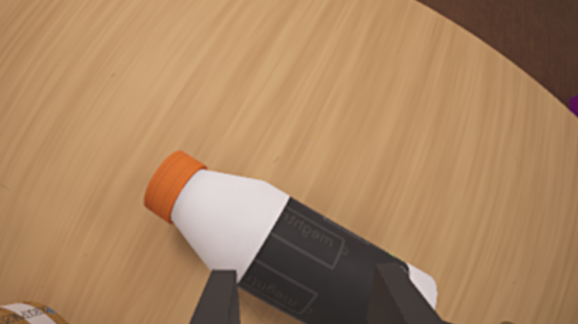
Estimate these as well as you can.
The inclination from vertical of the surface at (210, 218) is 68 deg.
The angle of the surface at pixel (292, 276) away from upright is 75 deg.
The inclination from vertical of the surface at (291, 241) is 76 deg.
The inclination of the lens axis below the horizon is 76 deg.
